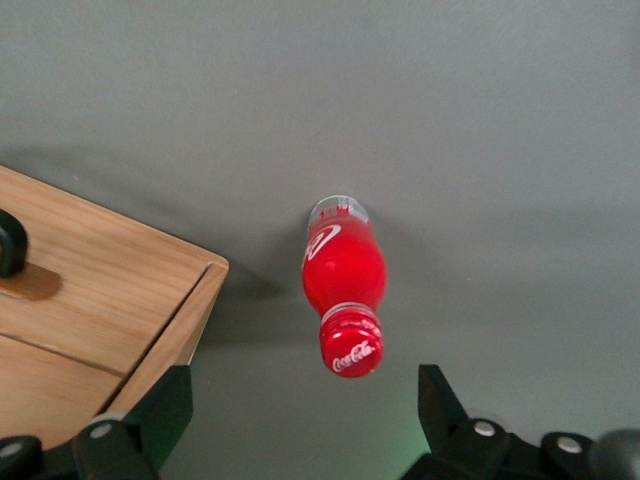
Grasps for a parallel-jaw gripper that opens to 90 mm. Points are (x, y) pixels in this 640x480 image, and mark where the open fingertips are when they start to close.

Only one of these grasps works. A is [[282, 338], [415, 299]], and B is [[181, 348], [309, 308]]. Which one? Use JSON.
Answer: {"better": "A", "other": "finger_hits_object"}

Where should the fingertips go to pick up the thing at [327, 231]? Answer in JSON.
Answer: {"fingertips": [[273, 315], [418, 302]]}

